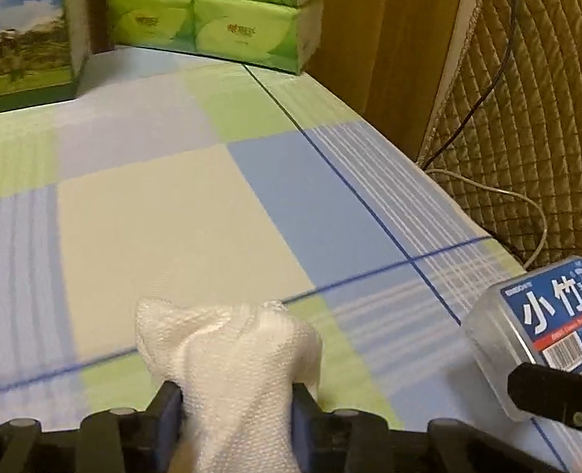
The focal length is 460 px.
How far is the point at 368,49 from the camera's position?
2.508ft

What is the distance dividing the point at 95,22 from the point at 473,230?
533mm

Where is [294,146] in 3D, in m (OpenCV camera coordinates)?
(0.004, -0.080, 0.401)

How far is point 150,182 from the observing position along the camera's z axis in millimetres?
342

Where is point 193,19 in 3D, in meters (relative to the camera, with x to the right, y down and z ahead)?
(-0.109, -0.264, 0.501)

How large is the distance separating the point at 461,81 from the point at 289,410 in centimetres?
79.2

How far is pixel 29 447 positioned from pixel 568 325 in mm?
198

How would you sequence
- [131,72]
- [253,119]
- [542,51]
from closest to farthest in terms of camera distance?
[253,119] < [131,72] < [542,51]

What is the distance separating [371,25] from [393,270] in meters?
0.579

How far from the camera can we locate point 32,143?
37.1 cm

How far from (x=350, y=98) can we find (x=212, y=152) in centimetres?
50.5

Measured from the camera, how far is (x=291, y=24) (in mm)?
467

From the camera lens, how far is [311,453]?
0.096 meters

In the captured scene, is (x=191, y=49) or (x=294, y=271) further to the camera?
(x=191, y=49)

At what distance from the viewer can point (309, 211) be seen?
0.338 meters

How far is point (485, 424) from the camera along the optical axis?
22.5cm

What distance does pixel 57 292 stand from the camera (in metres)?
0.255

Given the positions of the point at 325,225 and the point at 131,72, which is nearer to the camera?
the point at 325,225

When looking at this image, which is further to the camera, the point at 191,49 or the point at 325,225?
the point at 191,49

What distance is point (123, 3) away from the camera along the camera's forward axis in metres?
0.509

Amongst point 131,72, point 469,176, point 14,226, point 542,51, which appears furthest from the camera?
point 469,176

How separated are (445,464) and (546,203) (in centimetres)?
72.8

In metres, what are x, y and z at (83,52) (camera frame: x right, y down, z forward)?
(-0.238, -0.226, 0.475)
